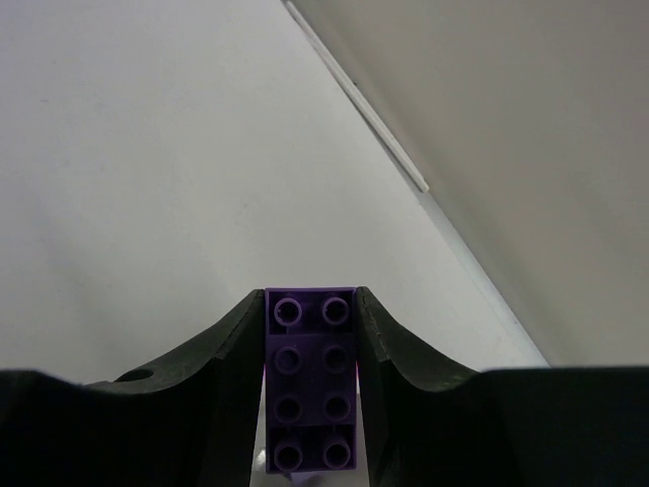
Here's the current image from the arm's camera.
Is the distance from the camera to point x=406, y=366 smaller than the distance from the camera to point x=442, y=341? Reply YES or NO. YES
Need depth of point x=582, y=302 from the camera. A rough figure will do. 0.33 metres
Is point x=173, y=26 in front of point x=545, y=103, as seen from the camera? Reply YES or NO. NO
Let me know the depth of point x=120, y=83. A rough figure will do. 0.30 metres
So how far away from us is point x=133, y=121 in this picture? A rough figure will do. 0.30 metres
